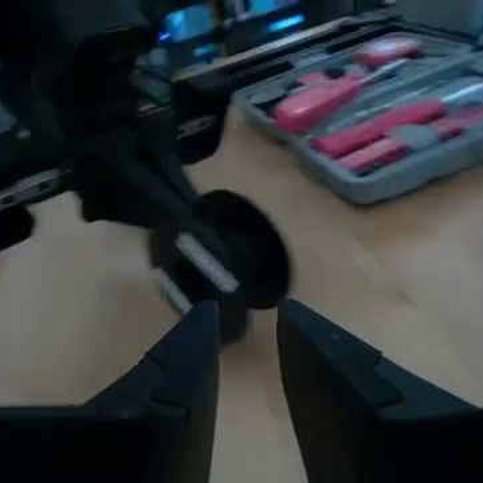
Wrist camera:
Looking down the gripper's axis, how far ahead of the tips is the spool seen at (236,262)?

Around 8.7 centimetres.

